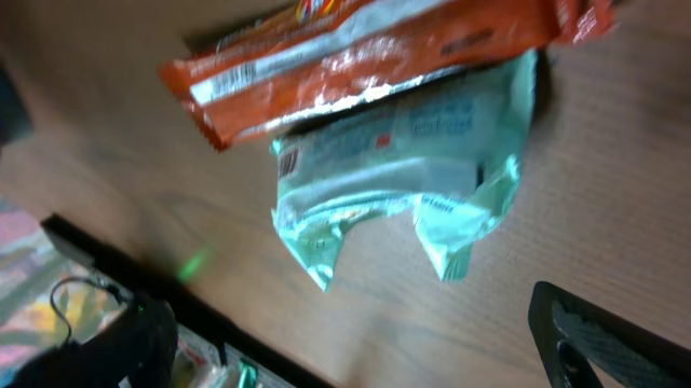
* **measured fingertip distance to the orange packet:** 8.9 centimetres
